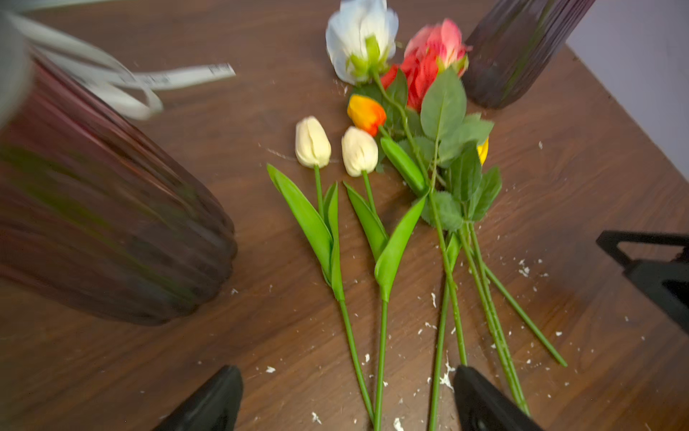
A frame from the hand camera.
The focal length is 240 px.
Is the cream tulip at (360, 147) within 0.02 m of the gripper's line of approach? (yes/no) No.
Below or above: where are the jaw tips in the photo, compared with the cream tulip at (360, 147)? Below.
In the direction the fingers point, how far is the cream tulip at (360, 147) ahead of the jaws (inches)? About 7.3 in.
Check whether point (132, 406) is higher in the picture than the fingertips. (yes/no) No.
